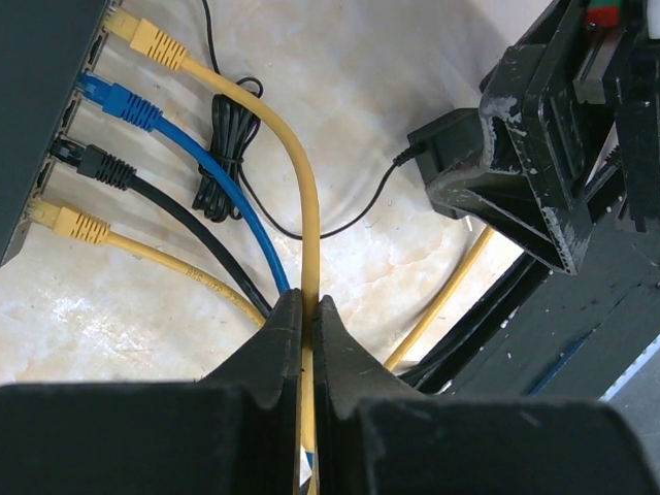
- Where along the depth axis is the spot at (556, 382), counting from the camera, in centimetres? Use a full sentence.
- The spot at (556, 382) has a depth from the camera of 32.8 centimetres.
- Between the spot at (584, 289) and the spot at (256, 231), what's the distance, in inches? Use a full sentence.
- In the real scene, the spot at (584, 289) and the spot at (256, 231) are separated by 9.2 inches, point to point.
